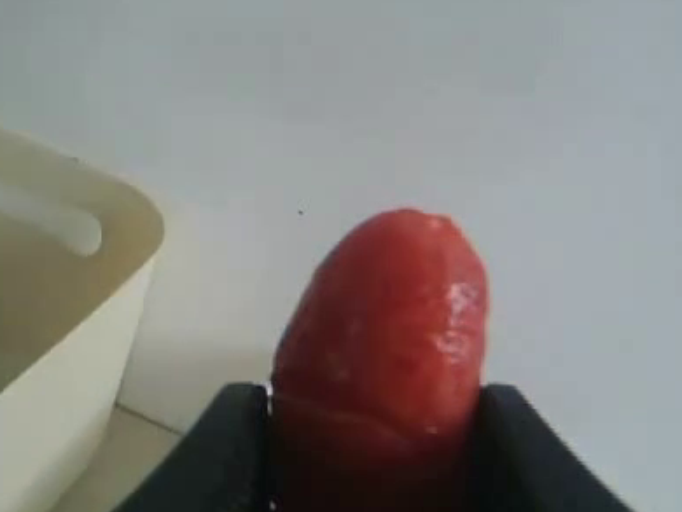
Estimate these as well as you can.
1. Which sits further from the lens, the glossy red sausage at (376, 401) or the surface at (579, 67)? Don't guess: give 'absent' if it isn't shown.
surface at (579, 67)
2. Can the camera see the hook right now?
no
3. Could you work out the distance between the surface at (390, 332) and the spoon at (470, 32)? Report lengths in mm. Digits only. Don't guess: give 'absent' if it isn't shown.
absent
